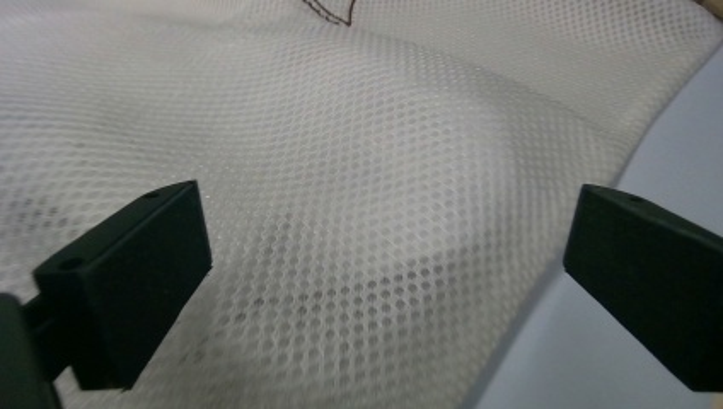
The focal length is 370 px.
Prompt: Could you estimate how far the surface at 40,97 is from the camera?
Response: About 6.0 in

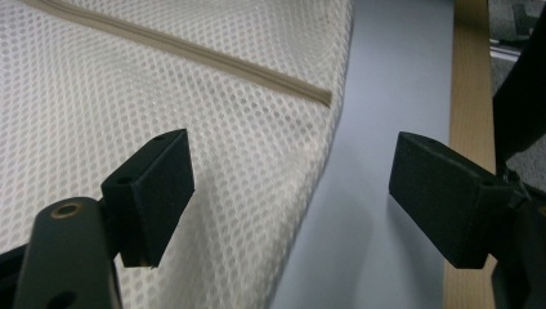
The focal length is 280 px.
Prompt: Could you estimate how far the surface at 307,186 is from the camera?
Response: About 4.6 in

